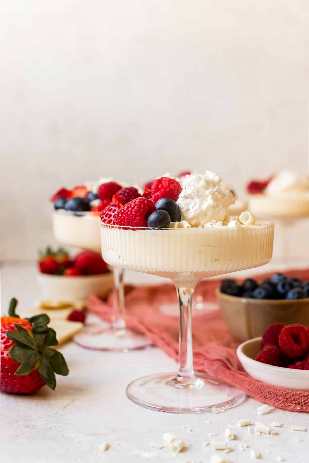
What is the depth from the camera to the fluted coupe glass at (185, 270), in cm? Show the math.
Edge pixels: (187, 228), (187, 412)
Real size across the line of sight ≈ 11.4 cm
Apparent size = 412 - 228 = 184 px
Focal length ≈ 1100 px
Distance = focal length * real size / apparent size = 1100 * 11.4 / 184 = 68.2 cm
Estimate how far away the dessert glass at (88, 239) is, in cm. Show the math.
Edge pixels: (63, 210), (116, 351)
Real size across the line of sight ≈ 11.7 cm
Apparent size = sqrt((116 - 63)^2 + (351 - 210)^2) = 151 px
Distance = focal length * real size / apparent size = 1100 * 11.7 / 151 = 85.2 cm
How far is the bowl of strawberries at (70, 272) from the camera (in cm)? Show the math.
Edge pixels: (38, 275), (112, 275)
Real size across the line of sight ≈ 6.7 cm
Apparent size = 112 - 38 = 74 px
Distance = focal length * real size / apparent size = 1100 * 6.7 / 74 = 99.6 cm
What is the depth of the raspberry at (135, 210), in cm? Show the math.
Edge pixels: (117, 210), (155, 210)
Real size across the line of sight ≈ 2.3 cm
Apparent size = 155 - 117 = 38 px
Distance = focal length * real size / apparent size = 1100 * 2.3 / 38 = 66.6 cm
